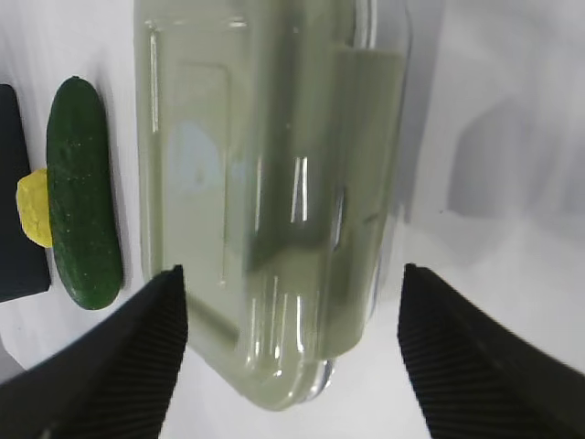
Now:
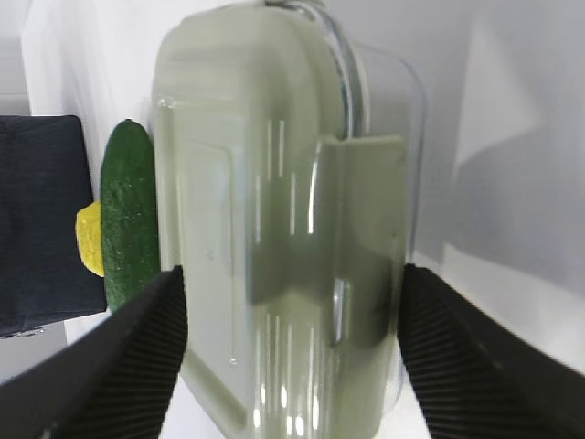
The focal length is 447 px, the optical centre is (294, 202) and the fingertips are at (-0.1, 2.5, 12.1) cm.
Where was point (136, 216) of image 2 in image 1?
[86, 176]
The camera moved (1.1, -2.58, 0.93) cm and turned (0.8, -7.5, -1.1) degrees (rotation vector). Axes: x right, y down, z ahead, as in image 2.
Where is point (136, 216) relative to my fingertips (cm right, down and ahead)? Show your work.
In image 1: (86, 176)
Lens distortion: small
Without the rotation = (86, 176) rotated by (-0.8, 7.5, 1.1) degrees = (154, 180)
Shift in y = 180 - 216 = -36 px
Pixels from centre = 180 - 202 = -22 px
Depth = (focal length * move down - pixels from centre * move ahead) / shift = (447 * (-2.58) - (-22) * 0.93) / (-36) = (-1153.26 - (-20.46)) / (-36) = -1132.8 / (-36) = 31.5 cm
Right of the camera = (x - centre x) * depth / focal length = (136 - 294) * 31.5 / 447 = -11.1 cm
Down from the camera = (y - centre y) * depth / focal length = (216 - 202) * 31.5 / 447 = 1.0 cm
Offset = (right, down, depth) - fingertips = (-11.1, 1.0, 31.5) - (-0.1, 2.5, 12.1) = (-11.0, -1.5, 19.4) cm
Between the fingers? no
